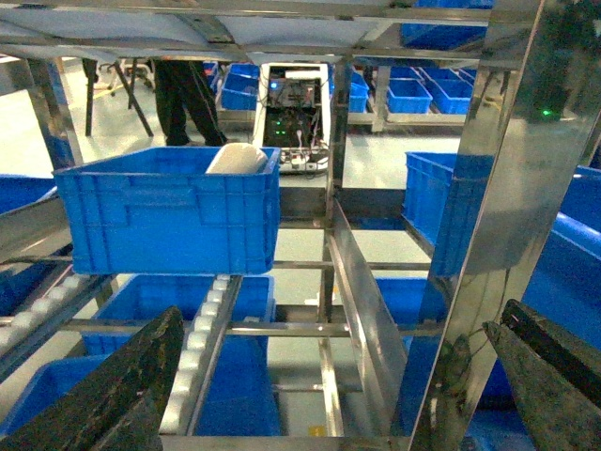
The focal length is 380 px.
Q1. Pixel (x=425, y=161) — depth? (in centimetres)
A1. 82.3 centimetres.

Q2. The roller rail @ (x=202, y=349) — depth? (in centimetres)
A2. 45.0 centimetres.

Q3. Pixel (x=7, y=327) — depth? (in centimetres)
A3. 46.0 centimetres.

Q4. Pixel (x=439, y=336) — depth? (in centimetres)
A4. 21.7 centimetres.

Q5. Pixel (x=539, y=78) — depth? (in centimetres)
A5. 14.6 centimetres.

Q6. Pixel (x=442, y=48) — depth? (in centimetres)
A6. 77.7 centimetres.

